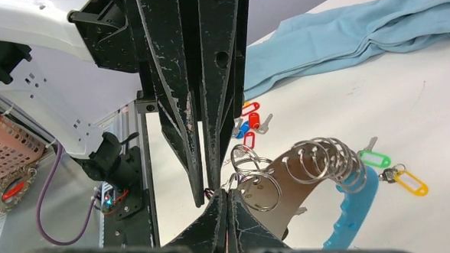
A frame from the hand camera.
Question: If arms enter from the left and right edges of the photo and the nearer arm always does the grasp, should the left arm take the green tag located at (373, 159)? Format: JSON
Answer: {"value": "no"}

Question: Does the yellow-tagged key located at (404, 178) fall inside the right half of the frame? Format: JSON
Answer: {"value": "yes"}

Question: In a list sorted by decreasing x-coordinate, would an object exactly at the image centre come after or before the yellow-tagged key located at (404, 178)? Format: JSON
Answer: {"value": "after"}

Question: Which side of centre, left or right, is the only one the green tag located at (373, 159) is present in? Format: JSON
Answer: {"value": "right"}

